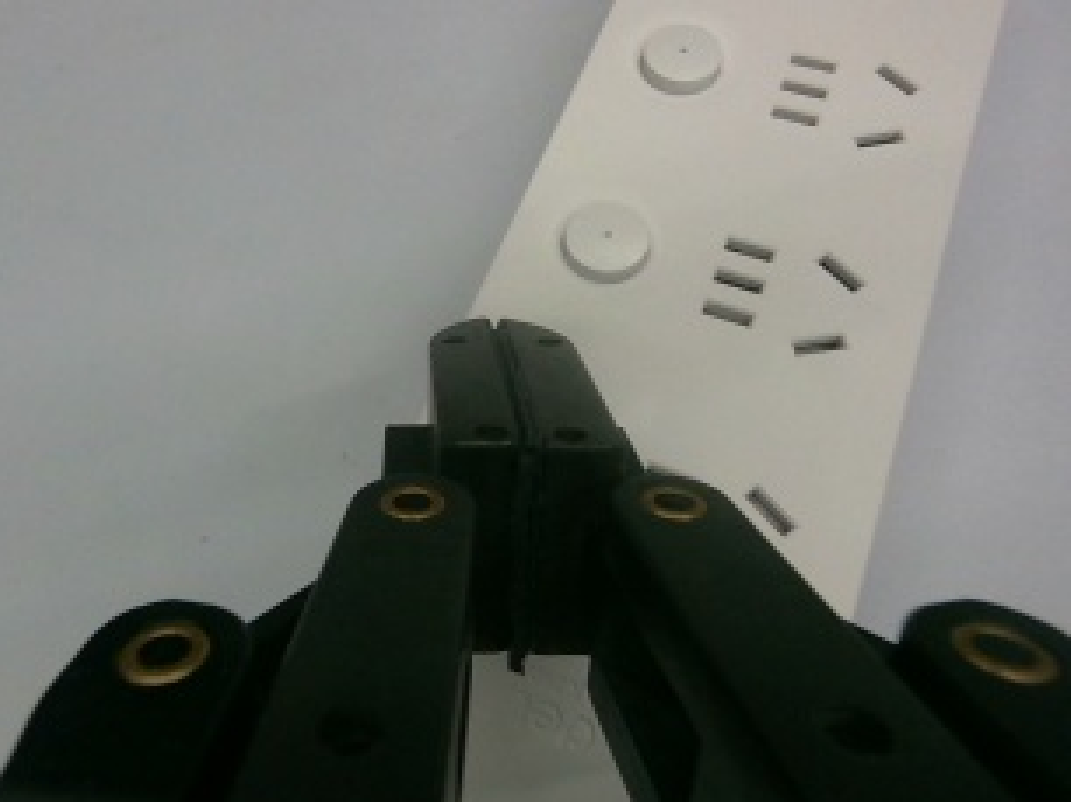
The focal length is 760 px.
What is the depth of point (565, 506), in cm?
8.1
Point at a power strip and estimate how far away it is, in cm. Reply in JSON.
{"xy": [726, 239], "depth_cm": 12.6}
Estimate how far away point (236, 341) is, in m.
0.164
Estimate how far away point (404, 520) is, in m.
0.073
